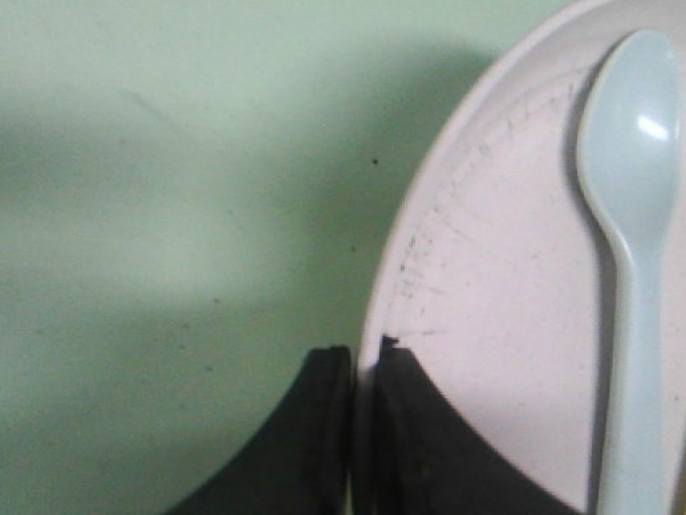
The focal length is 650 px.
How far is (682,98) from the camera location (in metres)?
0.182

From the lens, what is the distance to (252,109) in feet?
0.625

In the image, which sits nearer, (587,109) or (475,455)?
(475,455)

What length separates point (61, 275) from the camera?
15.3 centimetres

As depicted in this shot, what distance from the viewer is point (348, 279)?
0.196m

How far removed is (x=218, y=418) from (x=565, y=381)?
89 millimetres

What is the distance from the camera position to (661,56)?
0.170 metres

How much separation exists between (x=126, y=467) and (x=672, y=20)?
0.565ft

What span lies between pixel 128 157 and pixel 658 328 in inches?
5.85

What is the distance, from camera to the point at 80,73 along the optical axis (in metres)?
0.165

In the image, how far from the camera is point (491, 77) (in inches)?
5.33

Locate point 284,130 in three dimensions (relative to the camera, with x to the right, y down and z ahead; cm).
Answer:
(-1.8, -3.8, 19.5)

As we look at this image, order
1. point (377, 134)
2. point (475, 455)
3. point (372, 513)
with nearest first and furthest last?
point (475, 455)
point (372, 513)
point (377, 134)

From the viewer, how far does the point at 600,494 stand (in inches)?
6.74

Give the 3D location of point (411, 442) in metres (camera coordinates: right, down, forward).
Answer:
(0.009, 0.024, 0.086)

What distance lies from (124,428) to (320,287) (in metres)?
0.065

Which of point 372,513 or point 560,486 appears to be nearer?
point 372,513

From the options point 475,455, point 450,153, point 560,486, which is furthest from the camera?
point 560,486

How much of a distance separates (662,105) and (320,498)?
15.0cm

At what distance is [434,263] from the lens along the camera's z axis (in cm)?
14.6

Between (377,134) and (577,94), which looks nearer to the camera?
(577,94)

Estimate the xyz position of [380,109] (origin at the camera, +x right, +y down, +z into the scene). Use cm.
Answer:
(1.3, -5.0, 21.7)

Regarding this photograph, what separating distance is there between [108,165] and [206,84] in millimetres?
38
